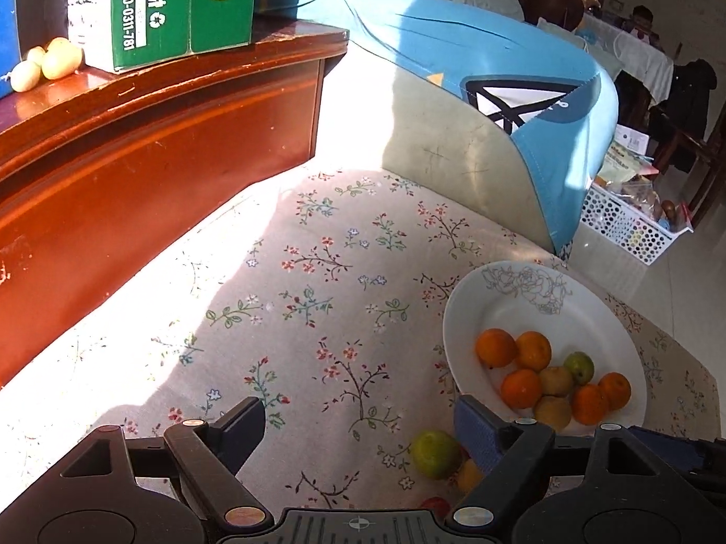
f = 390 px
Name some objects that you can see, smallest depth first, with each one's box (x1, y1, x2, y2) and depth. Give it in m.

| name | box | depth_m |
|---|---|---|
| yellow fruit | [456, 459, 483, 495] | 0.215 |
| green fruit | [409, 431, 462, 480] | 0.217 |
| brown round fruit | [533, 396, 572, 433] | 0.243 |
| orange fruit | [572, 384, 609, 426] | 0.249 |
| orange fruit | [499, 369, 542, 409] | 0.252 |
| brown round fruit | [539, 366, 574, 397] | 0.257 |
| orange fruit | [598, 372, 632, 411] | 0.259 |
| green fruit | [564, 352, 594, 386] | 0.266 |
| orange fruit | [475, 329, 517, 368] | 0.272 |
| orange fruit | [515, 331, 552, 372] | 0.273 |
| white plate | [443, 261, 647, 427] | 0.336 |
| white plastic basket | [580, 184, 693, 265] | 1.034 |

